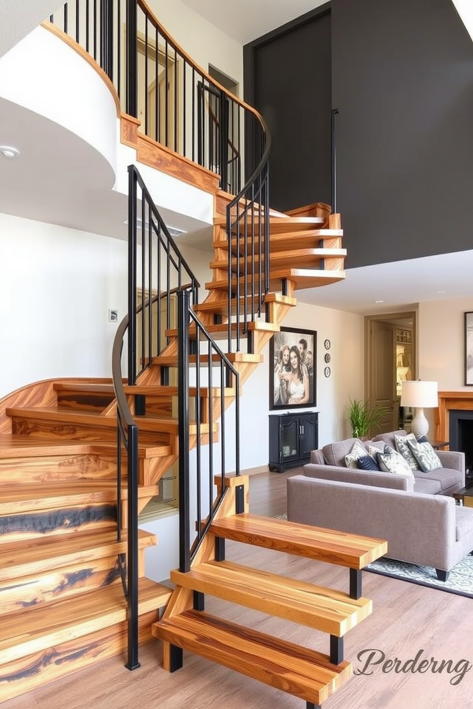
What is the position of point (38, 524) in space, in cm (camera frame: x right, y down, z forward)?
(-98, 84, 259)

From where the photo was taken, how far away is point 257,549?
411 centimetres

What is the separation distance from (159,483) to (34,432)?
3.41 ft

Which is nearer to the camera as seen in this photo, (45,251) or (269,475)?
(45,251)

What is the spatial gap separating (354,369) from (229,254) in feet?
21.7

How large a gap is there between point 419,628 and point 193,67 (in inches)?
173

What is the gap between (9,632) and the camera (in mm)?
2086

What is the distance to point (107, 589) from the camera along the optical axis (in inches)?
100.0

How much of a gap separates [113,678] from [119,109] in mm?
3505

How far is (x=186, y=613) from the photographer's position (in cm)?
250

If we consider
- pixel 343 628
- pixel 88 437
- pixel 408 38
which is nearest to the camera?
pixel 343 628

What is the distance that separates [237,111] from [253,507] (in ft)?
17.0

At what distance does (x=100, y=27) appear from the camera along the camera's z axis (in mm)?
3693

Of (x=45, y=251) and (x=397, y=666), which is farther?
(x=45, y=251)

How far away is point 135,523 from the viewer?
2346mm

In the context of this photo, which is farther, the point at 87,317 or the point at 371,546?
the point at 87,317

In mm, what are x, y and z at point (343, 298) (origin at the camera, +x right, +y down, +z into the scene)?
(1602, -842, 7867)

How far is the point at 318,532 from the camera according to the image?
8.44ft

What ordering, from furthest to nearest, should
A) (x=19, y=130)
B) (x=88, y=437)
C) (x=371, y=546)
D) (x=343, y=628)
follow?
(x=88, y=437) > (x=19, y=130) > (x=371, y=546) > (x=343, y=628)

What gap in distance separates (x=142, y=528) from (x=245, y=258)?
1974 mm

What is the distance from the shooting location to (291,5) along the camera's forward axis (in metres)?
6.68

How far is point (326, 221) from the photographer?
186 inches

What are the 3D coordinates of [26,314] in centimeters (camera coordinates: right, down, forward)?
(-181, -34, 452)
